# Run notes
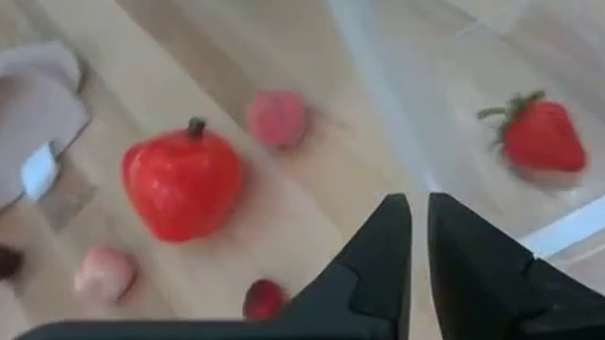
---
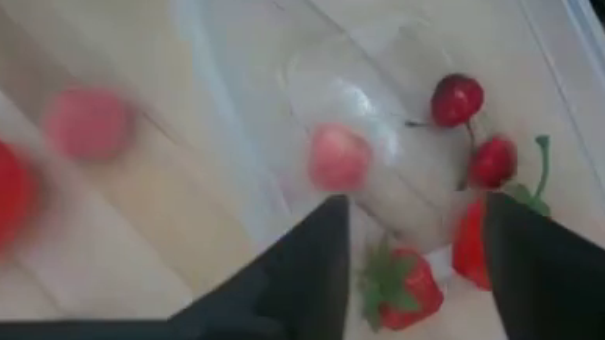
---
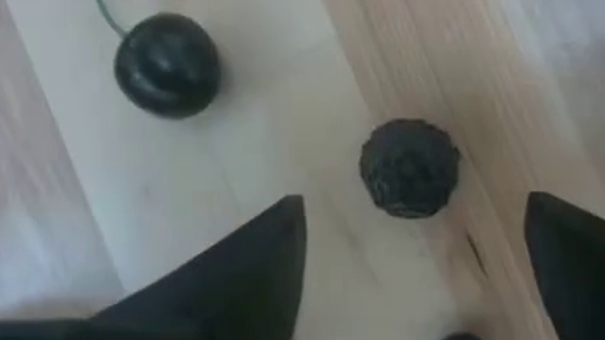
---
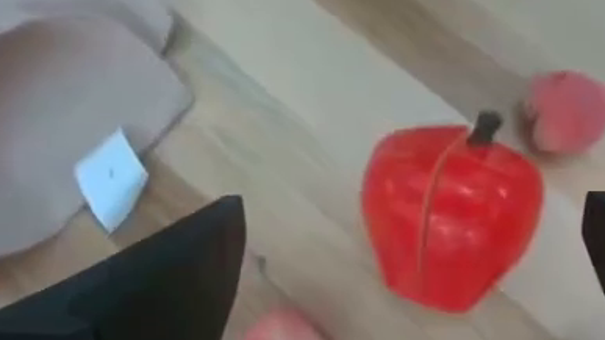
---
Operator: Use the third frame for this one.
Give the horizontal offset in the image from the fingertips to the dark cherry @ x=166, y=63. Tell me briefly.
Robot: 5.8 centimetres left to line up with the dark cherry @ x=166, y=63.
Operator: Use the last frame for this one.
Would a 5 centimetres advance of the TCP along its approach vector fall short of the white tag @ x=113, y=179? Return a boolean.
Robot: True
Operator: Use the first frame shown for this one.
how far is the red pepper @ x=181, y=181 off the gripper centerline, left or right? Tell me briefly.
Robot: 10.2 centimetres left.
